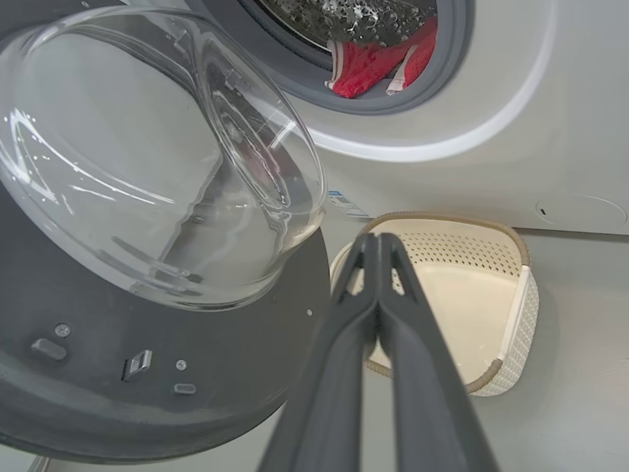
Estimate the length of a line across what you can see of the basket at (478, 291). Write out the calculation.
Actual size: about 23.1 cm
Edges: (428, 213), (524, 362)
Size in the image = sqrt((524 - 428)^2 + (362 - 213)^2) = 177 px
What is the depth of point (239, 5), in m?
0.434
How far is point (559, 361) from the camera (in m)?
0.503
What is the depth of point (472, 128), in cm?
42.6
